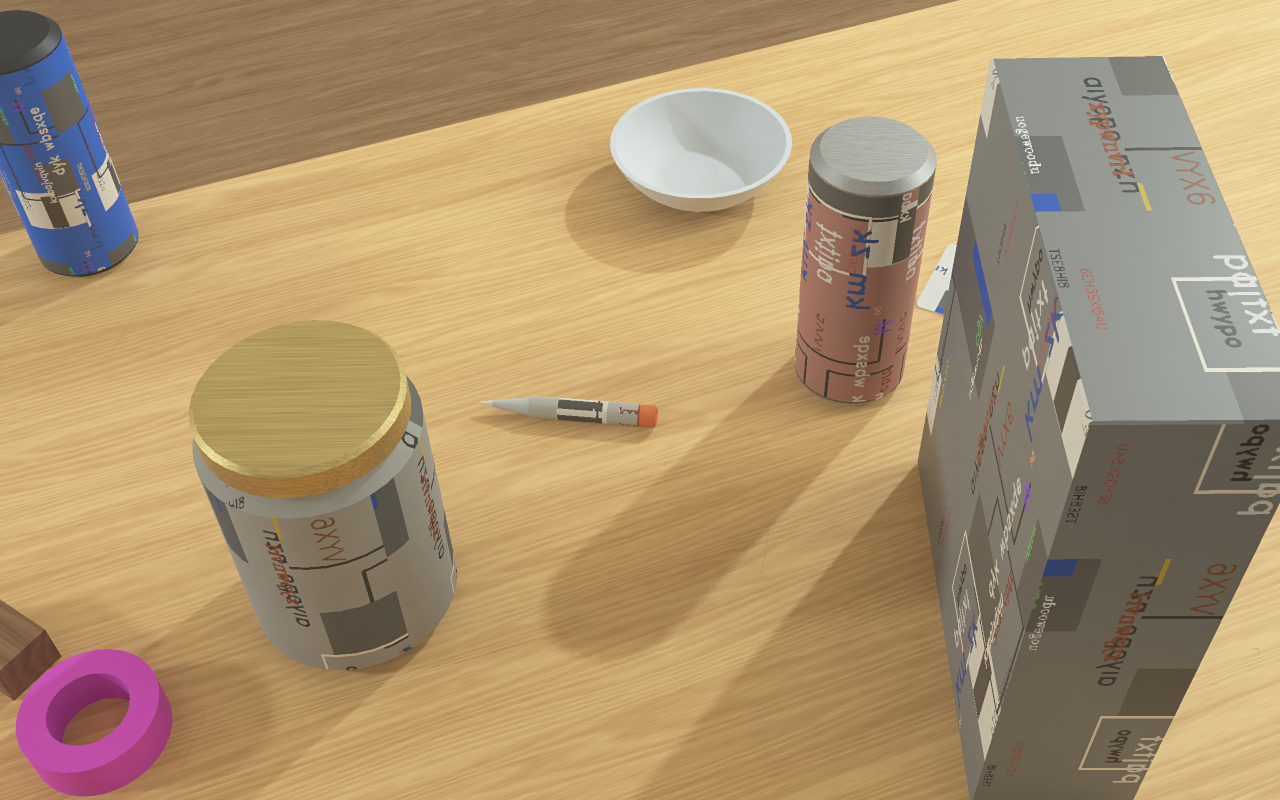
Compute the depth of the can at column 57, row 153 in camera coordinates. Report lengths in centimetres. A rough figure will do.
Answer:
68 cm
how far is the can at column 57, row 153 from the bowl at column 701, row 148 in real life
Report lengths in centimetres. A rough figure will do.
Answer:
34 cm
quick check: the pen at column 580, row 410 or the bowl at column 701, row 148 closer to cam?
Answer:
the pen
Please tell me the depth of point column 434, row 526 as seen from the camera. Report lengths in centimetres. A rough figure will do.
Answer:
55 cm
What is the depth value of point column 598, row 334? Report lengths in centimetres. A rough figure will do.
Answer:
70 cm
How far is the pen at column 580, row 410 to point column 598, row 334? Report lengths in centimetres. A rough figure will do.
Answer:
6 cm
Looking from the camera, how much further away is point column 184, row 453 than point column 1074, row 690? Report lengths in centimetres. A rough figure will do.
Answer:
19 cm
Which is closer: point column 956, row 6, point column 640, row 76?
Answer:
point column 956, row 6
